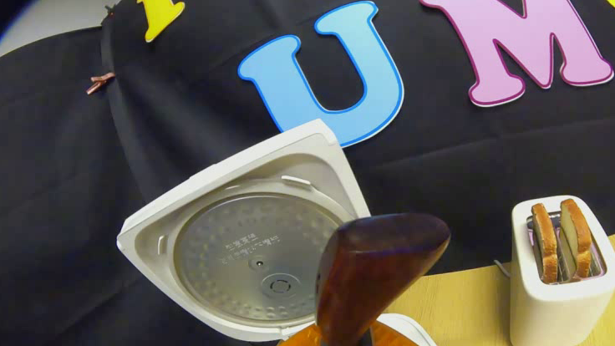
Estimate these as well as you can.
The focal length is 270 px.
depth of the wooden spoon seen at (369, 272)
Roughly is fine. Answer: The depth is 3 in.
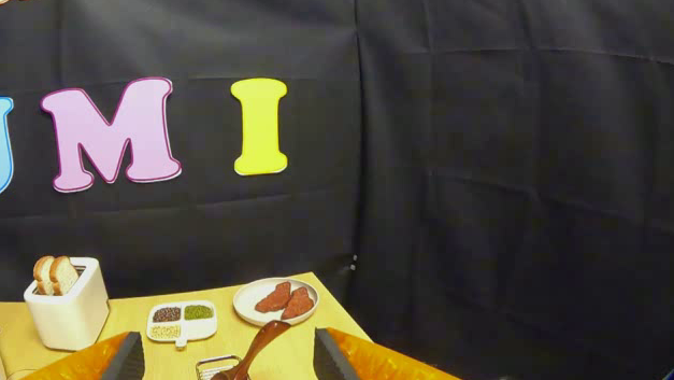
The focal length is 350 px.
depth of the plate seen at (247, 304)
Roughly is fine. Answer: The depth is 29 in.
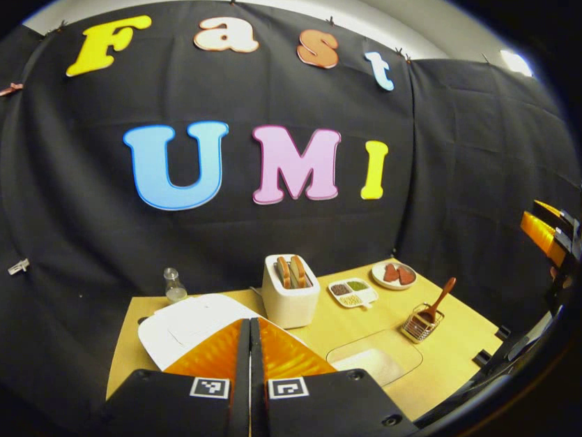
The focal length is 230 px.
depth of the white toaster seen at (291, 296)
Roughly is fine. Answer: The depth is 21 in.
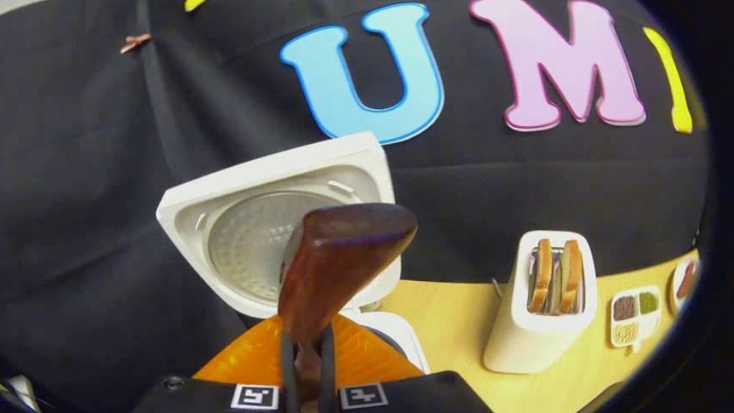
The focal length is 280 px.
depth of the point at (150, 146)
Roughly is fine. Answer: The depth is 24 in.
